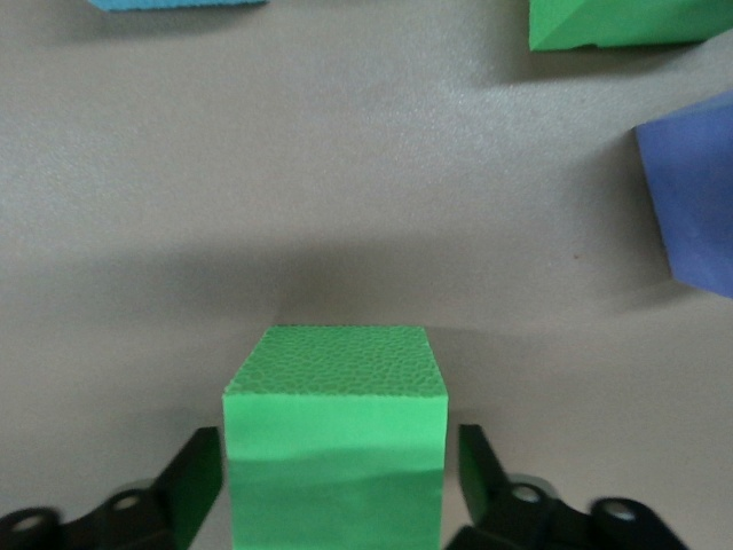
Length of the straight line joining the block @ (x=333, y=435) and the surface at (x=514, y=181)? 10.7cm
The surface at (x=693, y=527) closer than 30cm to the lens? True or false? true
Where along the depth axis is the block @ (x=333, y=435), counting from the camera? 11.4cm
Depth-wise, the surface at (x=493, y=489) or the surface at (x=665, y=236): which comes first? the surface at (x=493, y=489)
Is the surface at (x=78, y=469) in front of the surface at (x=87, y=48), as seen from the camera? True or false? false
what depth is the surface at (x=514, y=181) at 15.9cm
